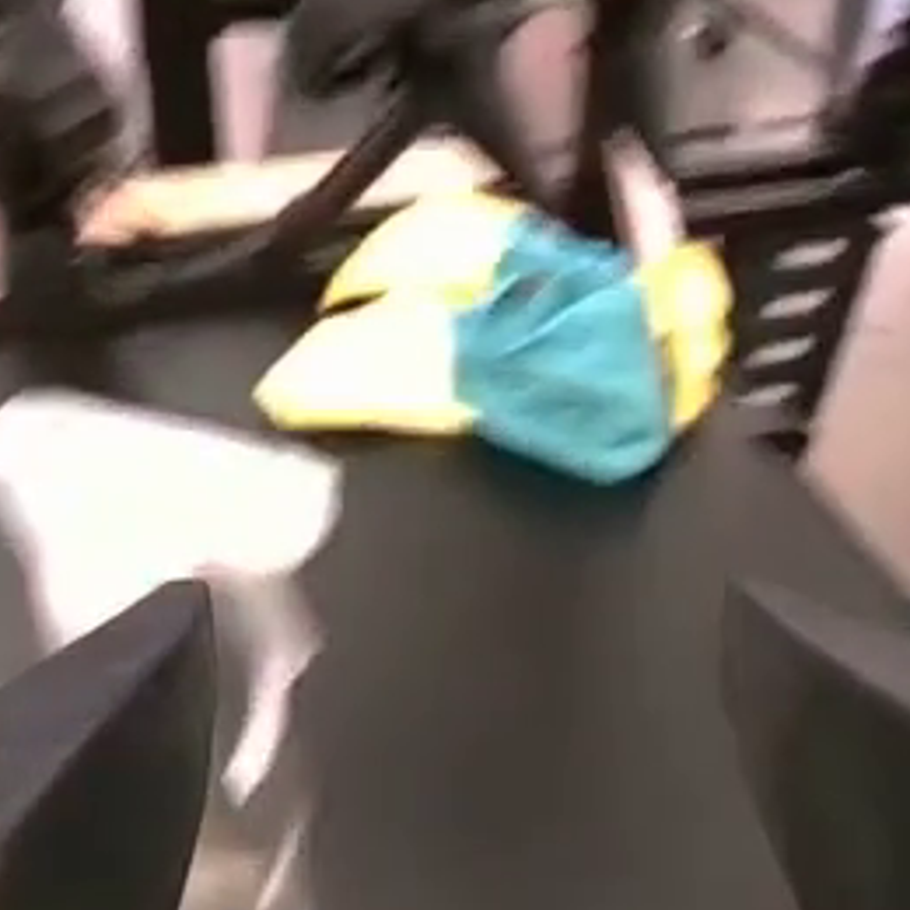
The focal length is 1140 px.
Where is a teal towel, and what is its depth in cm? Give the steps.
Pixel: (558, 369)
Edge pixels: (531, 456), (618, 253)
Size in the image = sqrt((618 - 531)**2 + (456 - 253)**2) = 221 px
Actual size ~ 11.7 cm
Depth = focal length * actual size / size in the image = 1140 * 11.7 / 221 = 60.4 cm
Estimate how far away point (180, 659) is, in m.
0.090
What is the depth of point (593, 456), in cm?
58.9
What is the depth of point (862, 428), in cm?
193.2
